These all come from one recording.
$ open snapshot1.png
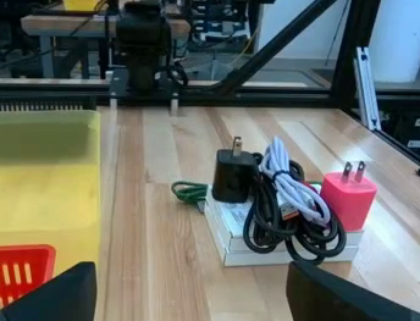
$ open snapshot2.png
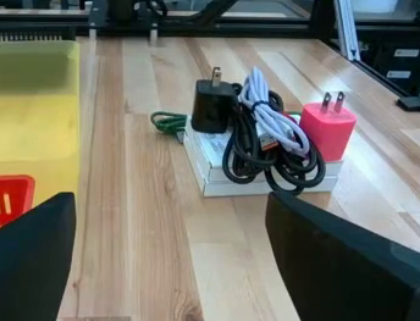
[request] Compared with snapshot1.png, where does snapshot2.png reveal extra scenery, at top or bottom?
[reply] Bottom.
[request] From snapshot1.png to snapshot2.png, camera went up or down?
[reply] Down.
